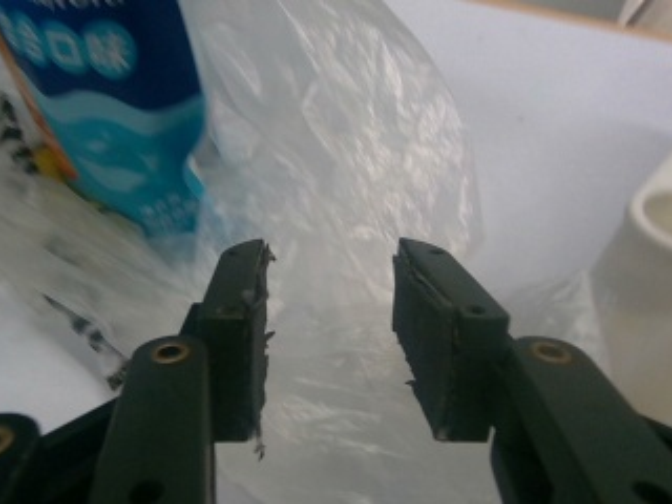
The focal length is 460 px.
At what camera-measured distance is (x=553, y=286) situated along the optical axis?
191mm

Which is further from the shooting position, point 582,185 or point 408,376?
point 582,185

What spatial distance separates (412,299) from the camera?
0.093m

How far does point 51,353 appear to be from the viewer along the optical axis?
0.569 feet

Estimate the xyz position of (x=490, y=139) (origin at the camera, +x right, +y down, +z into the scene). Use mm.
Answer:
(83, -61, 257)

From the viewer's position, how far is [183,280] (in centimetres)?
18.5

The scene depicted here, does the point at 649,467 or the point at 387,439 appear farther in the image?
the point at 387,439

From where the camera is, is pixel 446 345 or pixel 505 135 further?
pixel 505 135

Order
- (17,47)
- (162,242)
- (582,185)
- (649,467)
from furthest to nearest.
(582,185) → (162,242) → (17,47) → (649,467)

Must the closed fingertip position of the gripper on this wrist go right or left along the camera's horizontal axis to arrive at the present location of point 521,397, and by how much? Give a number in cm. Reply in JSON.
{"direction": "right", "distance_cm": 2.8}

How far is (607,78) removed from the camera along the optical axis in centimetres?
29.4

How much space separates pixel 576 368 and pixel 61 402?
169 mm

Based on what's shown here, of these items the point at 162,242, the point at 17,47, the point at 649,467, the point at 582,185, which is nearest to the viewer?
the point at 649,467

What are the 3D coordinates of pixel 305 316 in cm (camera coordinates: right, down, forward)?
(-1.3, 2.6, 18.3)

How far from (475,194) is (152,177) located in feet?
0.486

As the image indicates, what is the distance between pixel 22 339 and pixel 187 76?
0.130 m

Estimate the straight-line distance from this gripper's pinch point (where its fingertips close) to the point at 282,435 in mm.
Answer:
71

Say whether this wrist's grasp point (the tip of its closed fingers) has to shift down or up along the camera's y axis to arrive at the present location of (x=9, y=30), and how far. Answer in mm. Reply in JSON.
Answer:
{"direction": "up", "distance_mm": 79}

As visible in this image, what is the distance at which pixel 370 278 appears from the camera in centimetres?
19.1

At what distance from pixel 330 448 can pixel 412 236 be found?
0.096 m

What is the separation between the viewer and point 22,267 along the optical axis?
19.5 cm

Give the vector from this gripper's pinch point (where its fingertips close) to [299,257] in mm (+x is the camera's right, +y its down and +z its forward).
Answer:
(-14, -4, 78)

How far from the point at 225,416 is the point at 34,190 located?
18.6cm

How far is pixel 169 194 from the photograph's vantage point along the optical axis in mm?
172

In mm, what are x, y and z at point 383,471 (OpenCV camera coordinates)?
(15, 70, 146)

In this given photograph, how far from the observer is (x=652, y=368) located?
12.4 centimetres

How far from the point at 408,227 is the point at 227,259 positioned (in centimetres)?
12.2
